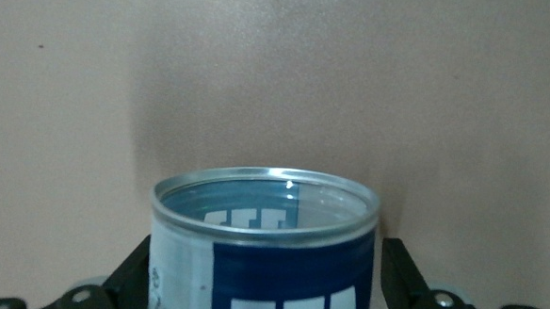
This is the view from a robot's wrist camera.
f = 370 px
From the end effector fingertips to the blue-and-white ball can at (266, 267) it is 8.1cm.
